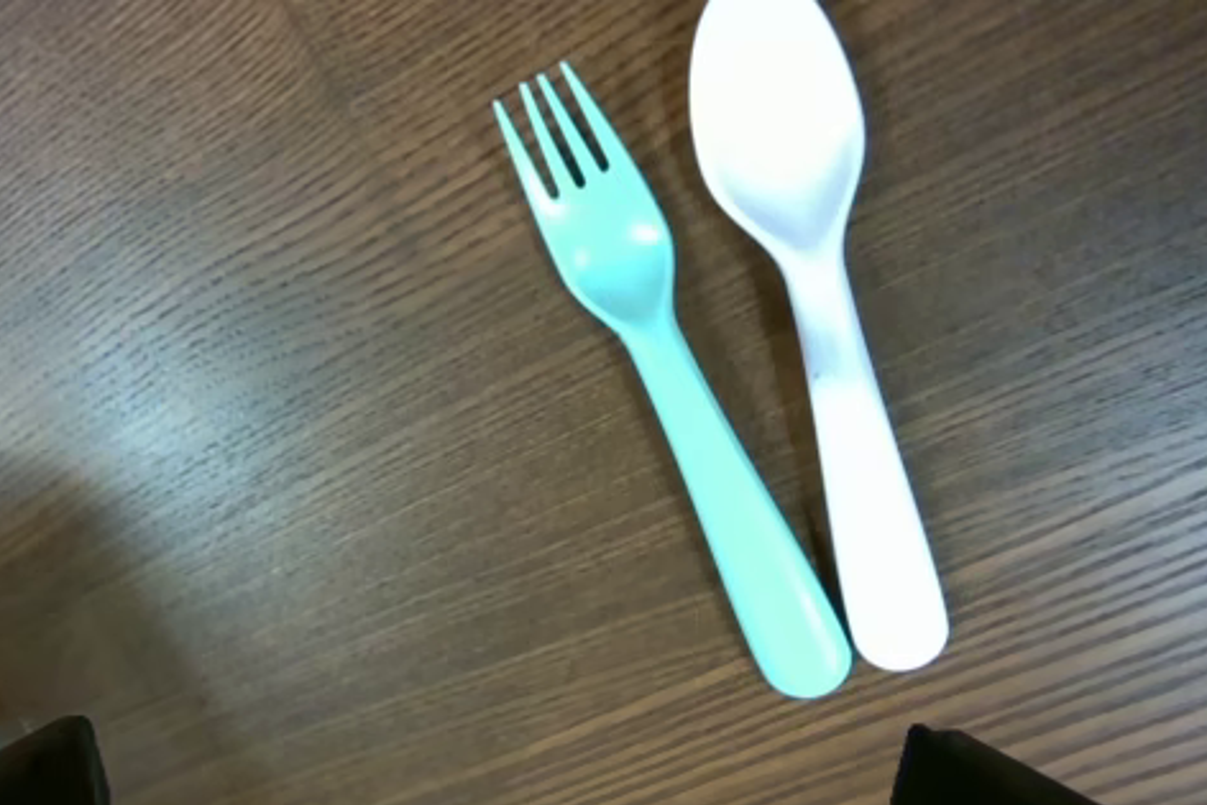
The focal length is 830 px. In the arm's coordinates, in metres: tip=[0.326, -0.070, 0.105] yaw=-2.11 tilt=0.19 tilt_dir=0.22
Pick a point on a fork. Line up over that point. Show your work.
Fork: at (599, 218)
Where the gripper would land: (586, 465)
Gap right in the picture ≈ 0.001 m
Gap up in the picture ≈ 0.059 m
Picture right, in the arm's axes = (cos(yaw), sin(yaw)) = (cos(-2.11), sin(-2.11)) = (-0.513, -0.858)
Picture up, in the arm's axes = (-sin(yaw), cos(yaw)) = (0.858, -0.513)
Move = gap right * picture right + gap up * picture up = 0.001 * (-0.513, -0.858) + 0.059 * (0.858, -0.513) = (0.050, -0.031) m
Goal = tip + move = (0.326, -0.070) + (0.050, -0.031) = (0.376, -0.101) m
Distance to move = sqrt(0.050^2 + (-0.031)^2) = 0.059 m
Already lined up (within 0.02 m)? 0.059 >= 0.02, so no
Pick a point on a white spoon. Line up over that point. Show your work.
White spoon: at (776, 116)
Where the gripper would land: (586, 465)
Gap right in the picture ≈ 0.037 m
Gap up in the picture ≈ 0.079 m
Picture right, in the arm's axes = (cos(yaw), sin(yaw)) = (cos(-2.11), sin(-2.11)) = (-0.513, -0.858)
Picture up, in the arm's axes = (-sin(yaw), cos(yaw)) = (0.858, -0.513)
Move = gap right * picture right + gap up * picture up = 0.037 * (-0.513, -0.858) + 0.079 * (0.858, -0.513) = (0.049, -0.072) m
Goal = tip + move = (0.326, -0.070) + (0.049, -0.072) = (0.375, -0.142) m
Distance to move = sqrt(0.049^2 + (-0.072)^2) = 0.087 m
Already lined up (within 0.02 m)? 0.087 >= 0.02, so no
